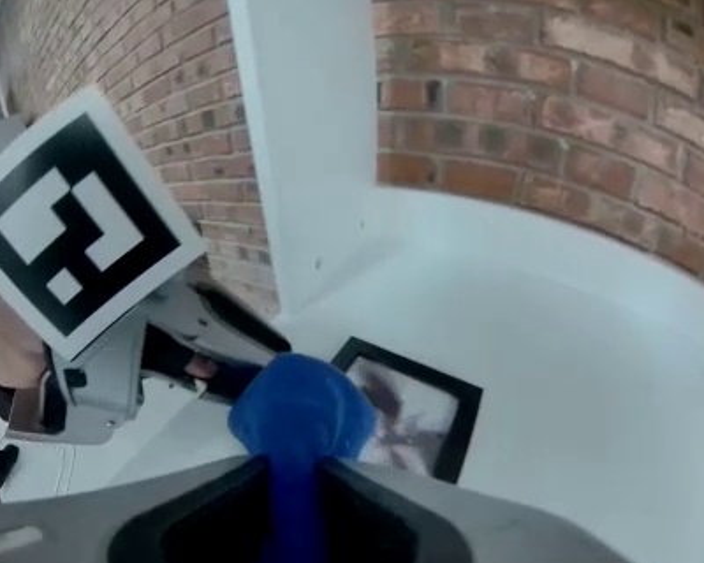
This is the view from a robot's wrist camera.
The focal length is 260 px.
which farther the blue cloth at (300,409) vs pixel (342,226): Pixel (342,226)
pixel (333,317) z distance from camera: 10.5 inches
pixel (314,347) distance from lens: 9.1 inches
lens-to-pixel (155,222) distance: 2.7 inches
camera-nearest of pixel (187,428) and pixel (212,92): Pixel (187,428)
pixel (136,136) depth estimate: 24.9 inches
Euclidean distance pixel (136,136) to the blue cloth at (300,409): 38.7 inches
